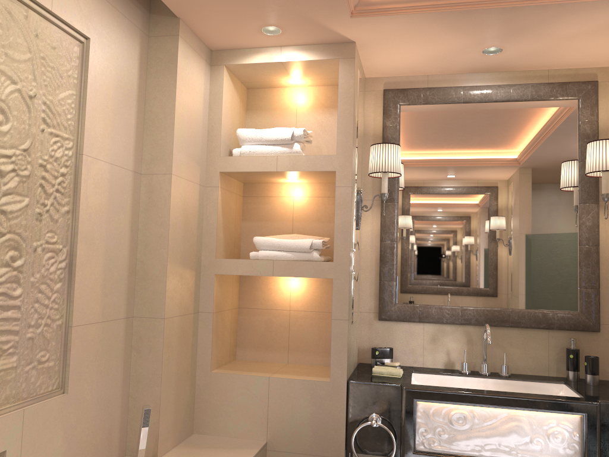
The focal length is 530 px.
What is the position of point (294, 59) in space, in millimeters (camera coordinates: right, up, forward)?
(-50, 855, 2665)

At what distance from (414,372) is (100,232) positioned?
5.63ft

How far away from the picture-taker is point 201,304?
267 centimetres

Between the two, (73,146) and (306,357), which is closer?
(73,146)

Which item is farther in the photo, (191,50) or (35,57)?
(191,50)

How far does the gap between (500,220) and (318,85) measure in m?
1.26

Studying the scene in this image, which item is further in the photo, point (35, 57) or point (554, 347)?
point (554, 347)

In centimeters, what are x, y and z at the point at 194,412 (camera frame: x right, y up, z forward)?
(-55, -92, 264)

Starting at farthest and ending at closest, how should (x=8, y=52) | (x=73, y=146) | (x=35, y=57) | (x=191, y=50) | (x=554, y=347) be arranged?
(x=554, y=347)
(x=191, y=50)
(x=73, y=146)
(x=35, y=57)
(x=8, y=52)

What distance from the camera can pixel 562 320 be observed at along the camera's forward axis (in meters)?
2.73

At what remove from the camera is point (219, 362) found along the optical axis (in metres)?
2.74

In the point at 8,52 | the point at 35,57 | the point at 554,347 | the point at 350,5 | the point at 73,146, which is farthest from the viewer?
the point at 554,347

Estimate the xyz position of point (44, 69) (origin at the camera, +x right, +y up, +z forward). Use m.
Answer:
(-0.89, 0.54, 1.81)

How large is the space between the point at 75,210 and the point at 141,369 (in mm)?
782

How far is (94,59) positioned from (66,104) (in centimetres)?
24

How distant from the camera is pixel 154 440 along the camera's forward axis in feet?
7.47

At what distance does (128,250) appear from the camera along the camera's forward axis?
2.30 m

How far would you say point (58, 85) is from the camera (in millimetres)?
1874

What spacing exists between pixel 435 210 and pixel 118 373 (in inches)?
71.3

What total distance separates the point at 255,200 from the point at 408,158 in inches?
35.6

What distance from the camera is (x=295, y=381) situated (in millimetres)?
2539

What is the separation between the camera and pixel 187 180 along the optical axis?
2515mm

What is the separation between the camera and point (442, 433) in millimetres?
2358
